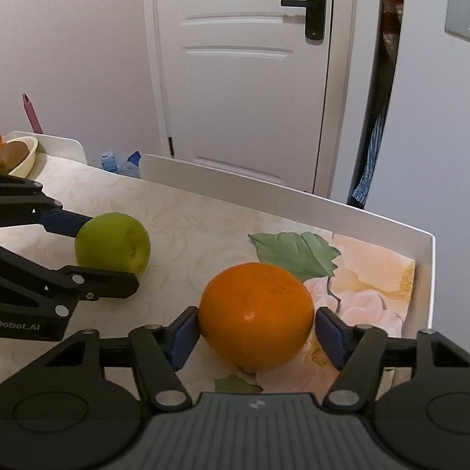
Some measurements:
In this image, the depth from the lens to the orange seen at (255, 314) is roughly 0.12 meters.
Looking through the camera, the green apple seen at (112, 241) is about 0.17 meters away.
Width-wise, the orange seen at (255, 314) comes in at 0.05 meters.
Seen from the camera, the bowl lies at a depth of 0.30 meters.
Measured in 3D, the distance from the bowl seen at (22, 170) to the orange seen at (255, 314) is 0.38 meters.
